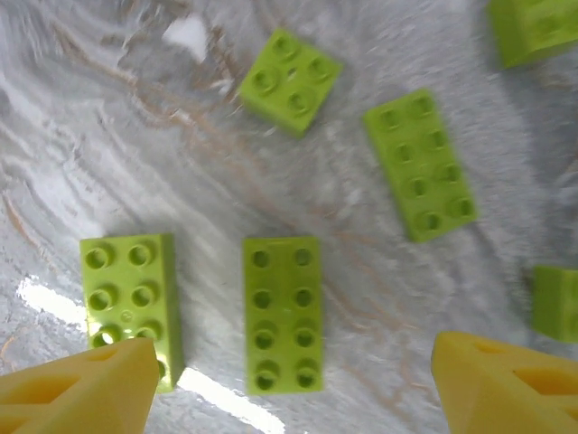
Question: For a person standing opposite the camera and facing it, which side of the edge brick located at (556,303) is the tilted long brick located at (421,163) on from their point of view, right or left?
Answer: right

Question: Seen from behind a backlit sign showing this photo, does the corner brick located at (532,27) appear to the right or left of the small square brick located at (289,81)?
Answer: left

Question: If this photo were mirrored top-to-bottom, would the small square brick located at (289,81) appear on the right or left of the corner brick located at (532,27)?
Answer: left

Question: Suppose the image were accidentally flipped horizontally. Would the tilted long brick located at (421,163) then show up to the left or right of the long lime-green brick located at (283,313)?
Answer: left

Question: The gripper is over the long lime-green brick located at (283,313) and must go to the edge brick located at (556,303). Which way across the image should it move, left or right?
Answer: right

